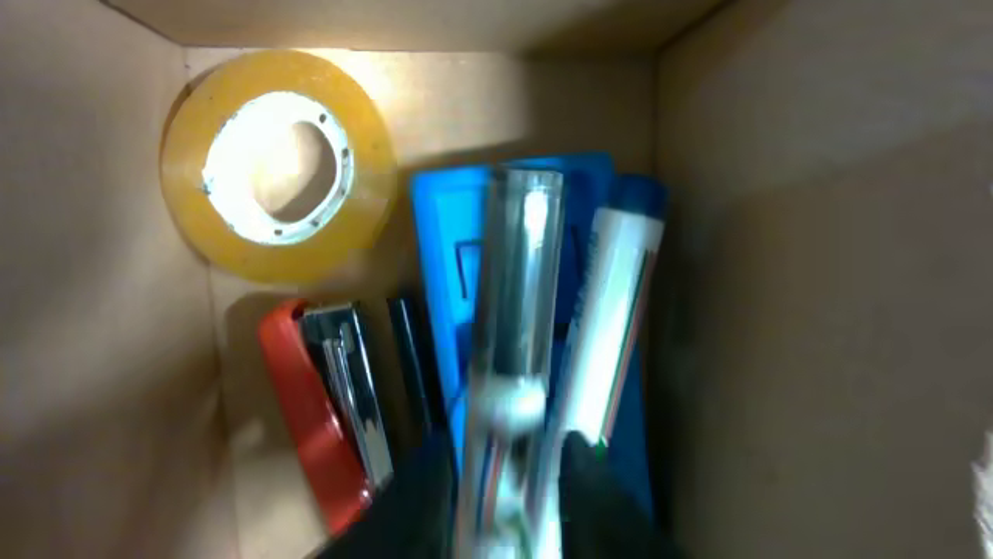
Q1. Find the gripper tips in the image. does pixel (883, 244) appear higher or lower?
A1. Higher

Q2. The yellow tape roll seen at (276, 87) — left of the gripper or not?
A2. Yes

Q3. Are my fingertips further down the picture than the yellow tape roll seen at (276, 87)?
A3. Yes

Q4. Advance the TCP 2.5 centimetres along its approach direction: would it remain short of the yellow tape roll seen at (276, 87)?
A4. Yes

